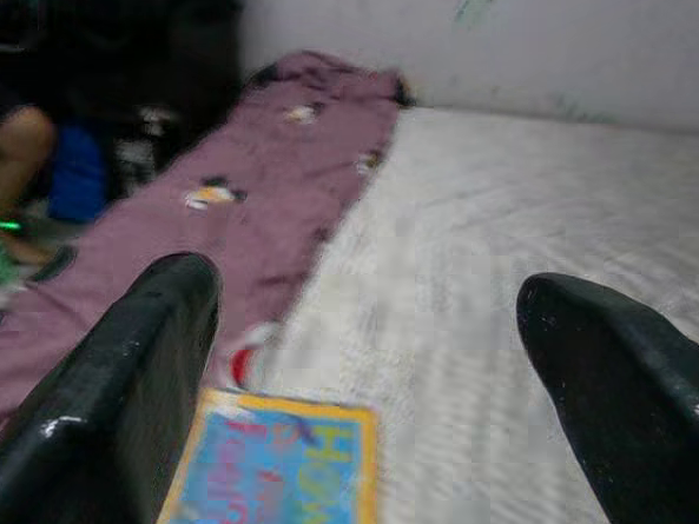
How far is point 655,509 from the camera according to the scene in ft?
0.211

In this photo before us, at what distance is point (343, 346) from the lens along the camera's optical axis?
59.6 cm

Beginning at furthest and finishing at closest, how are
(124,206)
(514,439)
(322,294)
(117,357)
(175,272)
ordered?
(124,206)
(322,294)
(514,439)
(175,272)
(117,357)

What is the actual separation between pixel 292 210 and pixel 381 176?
0.269 m

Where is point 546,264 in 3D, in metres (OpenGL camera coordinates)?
(0.309, -0.004, -0.753)

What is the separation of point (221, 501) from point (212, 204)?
21.89 inches

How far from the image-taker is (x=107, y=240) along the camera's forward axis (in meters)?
0.748

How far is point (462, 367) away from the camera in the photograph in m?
0.572

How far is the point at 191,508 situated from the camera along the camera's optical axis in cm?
41.1

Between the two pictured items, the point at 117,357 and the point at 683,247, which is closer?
the point at 117,357

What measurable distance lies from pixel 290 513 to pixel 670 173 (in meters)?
1.075

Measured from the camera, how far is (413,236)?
2.658ft

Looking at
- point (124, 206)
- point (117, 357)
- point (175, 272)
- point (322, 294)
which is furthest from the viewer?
point (124, 206)

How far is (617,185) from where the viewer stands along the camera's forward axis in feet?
3.268

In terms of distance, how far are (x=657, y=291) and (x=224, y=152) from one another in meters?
0.842

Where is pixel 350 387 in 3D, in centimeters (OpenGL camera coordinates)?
(0.1, -14.3, -54.5)

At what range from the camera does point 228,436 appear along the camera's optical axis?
472 millimetres

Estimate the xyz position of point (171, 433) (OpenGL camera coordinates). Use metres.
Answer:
(-0.029, -0.028, -0.077)

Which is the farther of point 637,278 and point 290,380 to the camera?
point 637,278

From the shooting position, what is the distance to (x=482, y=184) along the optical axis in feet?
3.230

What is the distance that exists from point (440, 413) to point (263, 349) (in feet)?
0.701

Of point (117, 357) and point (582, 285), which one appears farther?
point (582, 285)

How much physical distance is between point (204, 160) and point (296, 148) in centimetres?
19.8
